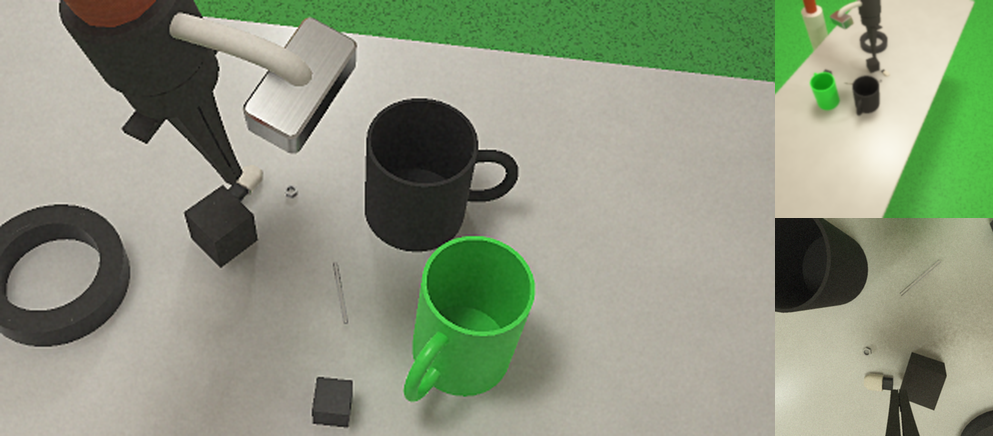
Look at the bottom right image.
which way to nudge the arm for the driver bit, left or right
Tell me briefly. Answer: Right, I think.
Which one's closer to the fingers, the plug or the mug at (x=798, y=261)? Tell me briefly. Answer: Looks like the plug.
What lateral offset separates the cube at (x=924, y=380) from the gripper's fingertips? Tell me briefly. Answer: Close to 26 mm right.
The gripper should point straight at the nut. How far must it move in each in-plane direction? Answer in a sentence. Answer: You'd go 37 mm left and 5 mm up.
Seen from my wrist camera, is the driver bit above or below my line, and how far? Answer in a sentence. Answer: I'd say 95 mm up.
How far into the scene is the nut, counting from the camera? Tell me briefly. Answer: Looks like 253 mm.
